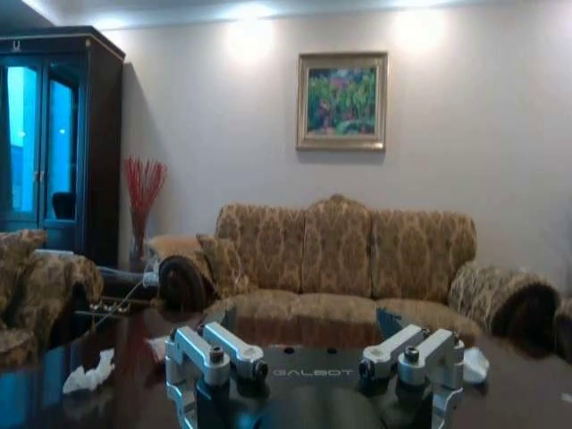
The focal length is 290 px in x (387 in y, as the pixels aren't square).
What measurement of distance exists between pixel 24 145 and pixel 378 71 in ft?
10.600

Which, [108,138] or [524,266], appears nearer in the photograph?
[524,266]

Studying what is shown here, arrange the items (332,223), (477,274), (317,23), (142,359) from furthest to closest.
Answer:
(317,23), (332,223), (477,274), (142,359)

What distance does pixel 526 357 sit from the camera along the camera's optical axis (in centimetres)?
97.8

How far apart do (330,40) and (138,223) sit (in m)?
2.144

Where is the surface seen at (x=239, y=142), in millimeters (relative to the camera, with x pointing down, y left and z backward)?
(-535, 463, -2723)

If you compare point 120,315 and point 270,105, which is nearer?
point 120,315

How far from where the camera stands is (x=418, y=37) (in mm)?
2495

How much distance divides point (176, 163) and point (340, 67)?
167.5cm

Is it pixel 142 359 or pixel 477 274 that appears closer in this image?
pixel 142 359

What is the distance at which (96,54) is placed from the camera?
258.2cm

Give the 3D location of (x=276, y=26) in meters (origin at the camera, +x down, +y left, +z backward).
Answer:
(-1.344, 0.119, -2.701)

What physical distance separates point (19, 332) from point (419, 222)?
2.342 m

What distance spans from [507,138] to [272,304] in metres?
2.160

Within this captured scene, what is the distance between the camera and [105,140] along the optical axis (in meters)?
2.687

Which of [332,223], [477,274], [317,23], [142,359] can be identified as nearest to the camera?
[142,359]

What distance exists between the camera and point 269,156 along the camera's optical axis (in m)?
2.675

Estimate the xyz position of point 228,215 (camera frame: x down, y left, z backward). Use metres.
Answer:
(-0.018, 0.507, -2.418)

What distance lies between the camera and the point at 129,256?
8.637 feet

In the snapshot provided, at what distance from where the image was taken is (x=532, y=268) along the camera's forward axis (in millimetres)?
2292

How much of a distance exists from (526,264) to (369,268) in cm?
129.0

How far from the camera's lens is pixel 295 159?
2.638m

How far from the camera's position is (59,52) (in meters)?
2.569
